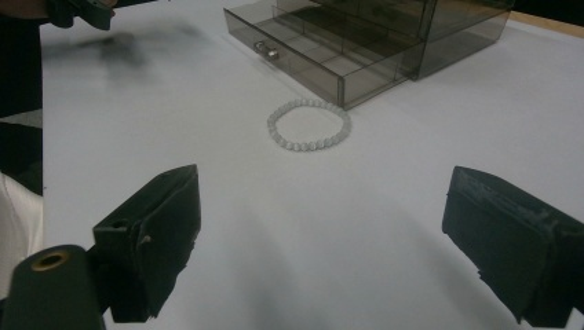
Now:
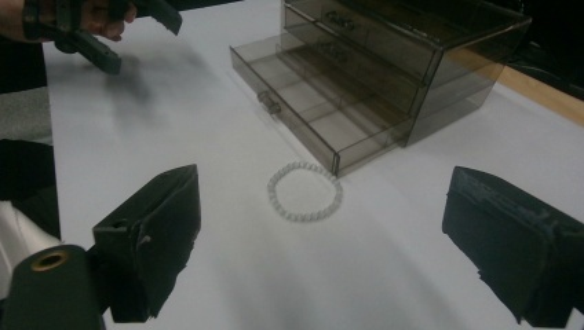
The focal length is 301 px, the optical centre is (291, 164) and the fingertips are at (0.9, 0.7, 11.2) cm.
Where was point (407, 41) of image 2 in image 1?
out of view
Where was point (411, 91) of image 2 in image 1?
[416, 10]
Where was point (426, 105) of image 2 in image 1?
[435, 27]
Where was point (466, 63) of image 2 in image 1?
out of view
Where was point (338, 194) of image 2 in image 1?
[346, 123]
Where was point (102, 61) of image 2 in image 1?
[90, 11]
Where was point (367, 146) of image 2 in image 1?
[374, 80]
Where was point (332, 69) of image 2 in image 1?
[333, 24]
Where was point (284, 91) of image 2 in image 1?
[281, 39]
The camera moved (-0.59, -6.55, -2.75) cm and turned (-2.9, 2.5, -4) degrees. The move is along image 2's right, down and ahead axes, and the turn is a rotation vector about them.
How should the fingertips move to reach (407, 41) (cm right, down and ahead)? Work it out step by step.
Same point in image 1: out of view, so can't triangulate
Estimated depth: about 25.2 cm
Right of the camera = (x - centre x) * depth / focal length = (407 - 291) * 25.2 / 301 = 9.7 cm
Down from the camera = (y - centre y) * depth / focal length = (41 - 164) * 25.2 / 301 = -10.3 cm
Offset = (right, down, depth) - fingertips = (9.7, -10.3, 25.2) - (0.9, 0.7, 11.2) = (8.8, -11.0, 14.0) cm
Is that point where the fingertips would close? no
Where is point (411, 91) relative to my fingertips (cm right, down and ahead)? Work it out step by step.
Same point in image 1: (416, 10)
Lens distortion: small
Without the rotation = (416, 10) rotated by (2.9, -2.5, 4) degrees = (415, 2)
Disparity in y = 2 - 91 = -89 px
Pixels from centre = 2 - 164 = -162 px
Depth = (focal length * move down - pixels from centre * move ahead) / disparity = (301 * (-6.55) - (-162) * (-2.75)) / (-89) = (-1971.55 - 445.5) / (-89) = -2417.05 / (-89) = 27.2 cm
Right of the camera = (x - centre x) * depth / focal length = (411 - 291) * 27.2 / 301 = 10.8 cm
Down from the camera = (y - centre y) * depth / focal length = (91 - 164) * 27.2 / 301 = -6.6 cm
Offset = (right, down, depth) - fingertips = (10.8, -6.6, 27.2) - (0.9, 0.7, 11.2) = (9.9, -7.3, 16.0) cm
Is that point where the fingertips would close? no
